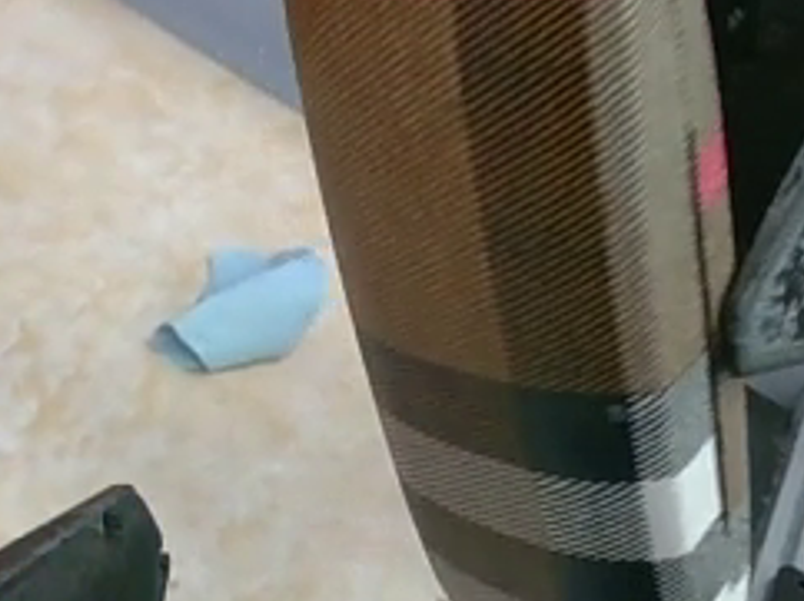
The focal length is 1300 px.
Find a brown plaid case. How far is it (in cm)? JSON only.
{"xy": [496, 11], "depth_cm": 16.6}
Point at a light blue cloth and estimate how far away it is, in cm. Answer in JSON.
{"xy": [260, 303], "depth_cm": 61.5}
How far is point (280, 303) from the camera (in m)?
0.620
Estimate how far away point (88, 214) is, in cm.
64.9
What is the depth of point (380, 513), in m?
0.589
